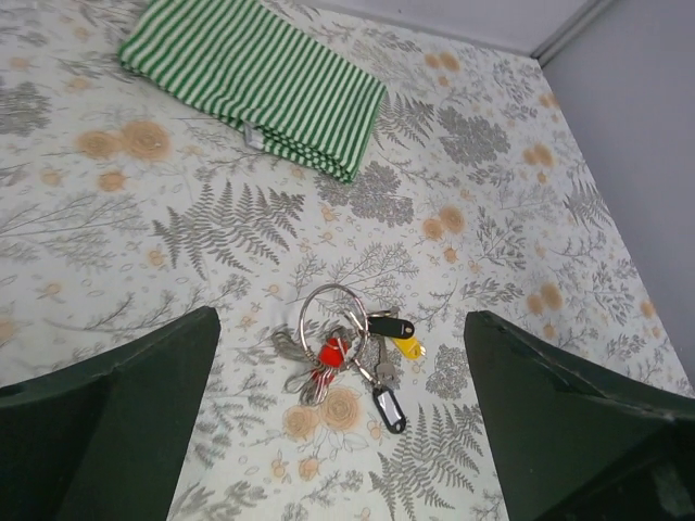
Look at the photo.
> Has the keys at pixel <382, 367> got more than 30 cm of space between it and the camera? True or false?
true
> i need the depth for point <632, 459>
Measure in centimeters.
6.4 cm
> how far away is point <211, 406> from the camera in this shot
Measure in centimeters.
34.3 cm
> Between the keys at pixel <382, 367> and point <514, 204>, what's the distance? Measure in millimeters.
346 mm
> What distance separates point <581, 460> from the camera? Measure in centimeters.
7.8 cm
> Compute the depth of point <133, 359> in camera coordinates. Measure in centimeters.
9.4 cm
